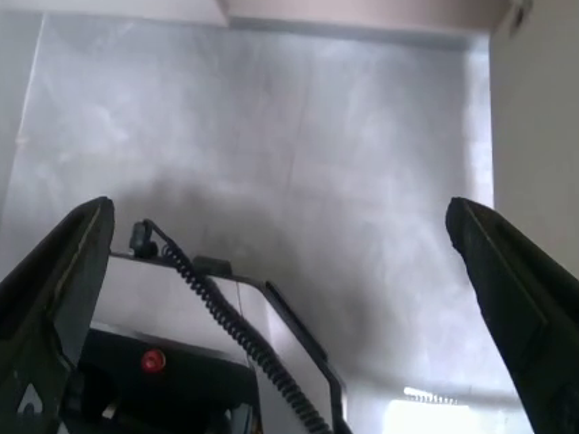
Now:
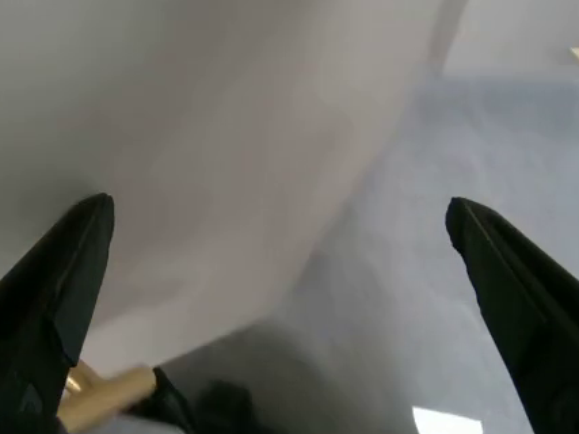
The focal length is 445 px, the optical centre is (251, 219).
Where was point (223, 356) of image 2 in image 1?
hidden
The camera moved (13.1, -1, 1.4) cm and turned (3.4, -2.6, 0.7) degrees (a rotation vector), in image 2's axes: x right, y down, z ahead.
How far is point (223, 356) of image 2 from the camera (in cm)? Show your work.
Match in image 1: hidden, so can't triangulate
Depth ≈ 73.1 cm
